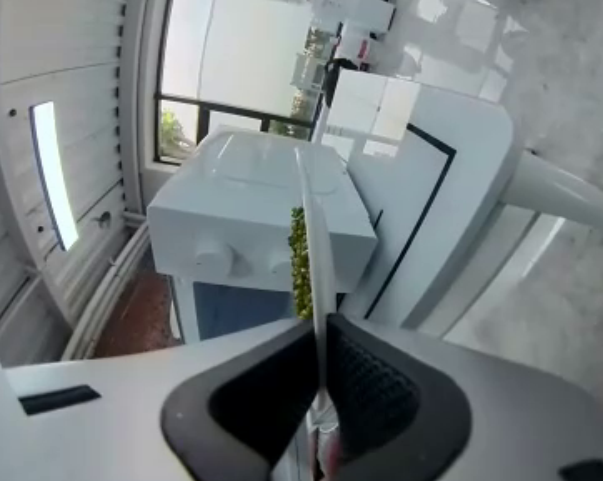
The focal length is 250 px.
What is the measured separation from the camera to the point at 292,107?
308.6 cm

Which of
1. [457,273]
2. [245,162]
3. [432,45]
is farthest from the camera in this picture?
[432,45]

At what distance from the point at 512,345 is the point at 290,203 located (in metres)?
1.007

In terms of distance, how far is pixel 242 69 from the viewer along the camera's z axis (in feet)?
8.975

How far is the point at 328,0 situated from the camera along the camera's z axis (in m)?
1.778

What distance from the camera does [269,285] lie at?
303mm

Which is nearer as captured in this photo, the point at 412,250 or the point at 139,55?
the point at 412,250

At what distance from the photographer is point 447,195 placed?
0.643 ft

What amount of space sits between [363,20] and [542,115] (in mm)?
2185

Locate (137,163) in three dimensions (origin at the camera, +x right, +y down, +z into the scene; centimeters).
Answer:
(-229.4, -98.2, 311.1)

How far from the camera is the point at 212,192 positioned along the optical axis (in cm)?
26.8

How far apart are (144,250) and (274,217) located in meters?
3.922

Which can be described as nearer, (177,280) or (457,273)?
(457,273)

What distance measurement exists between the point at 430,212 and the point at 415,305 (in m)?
0.093

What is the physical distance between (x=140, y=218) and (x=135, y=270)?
2.413ft

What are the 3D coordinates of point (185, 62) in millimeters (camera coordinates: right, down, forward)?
(-1552, -2205, 2626)

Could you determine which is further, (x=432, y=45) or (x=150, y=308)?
(x=150, y=308)

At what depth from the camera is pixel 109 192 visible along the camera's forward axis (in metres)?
2.872

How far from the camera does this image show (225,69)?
8.926 feet

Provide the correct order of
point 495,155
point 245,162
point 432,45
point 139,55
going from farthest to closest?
point 139,55 → point 432,45 → point 245,162 → point 495,155

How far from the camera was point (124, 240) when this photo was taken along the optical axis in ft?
11.571

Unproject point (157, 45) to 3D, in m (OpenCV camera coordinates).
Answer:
(-1.882, -2.324, 2.388)

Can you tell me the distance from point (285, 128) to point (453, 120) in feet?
11.116
